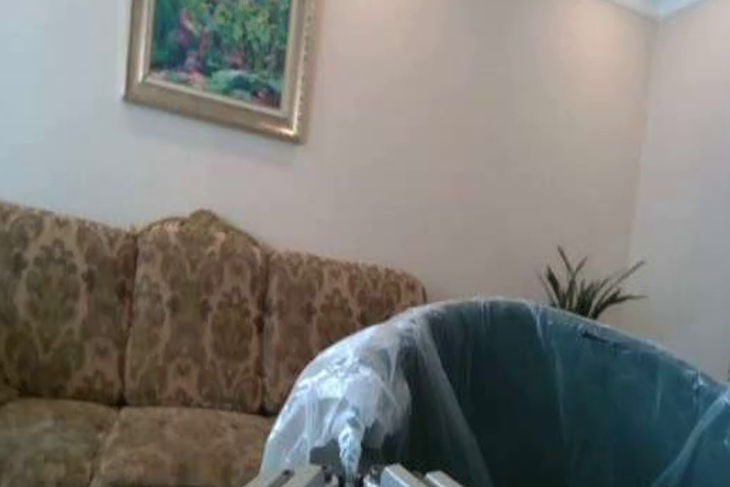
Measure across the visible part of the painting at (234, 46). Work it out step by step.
True span ~ 80.7 cm
Endpoints: (131, 39), (309, 52)
Span in the image = sqrt((309 - 131)**2 + (52 - 39)**2) = 178 px
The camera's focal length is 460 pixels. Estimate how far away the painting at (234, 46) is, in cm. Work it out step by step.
Distance = focal length * true span / span in the image = 460 * 80.7 / 178 = 208.6 cm
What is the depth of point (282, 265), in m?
2.01
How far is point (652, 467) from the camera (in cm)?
25.2
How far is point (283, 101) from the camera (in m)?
2.23
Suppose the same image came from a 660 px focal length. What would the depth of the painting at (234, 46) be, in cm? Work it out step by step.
Distance = focal length * true span / span in the image = 660 * 80.7 / 178 = 299.2 cm
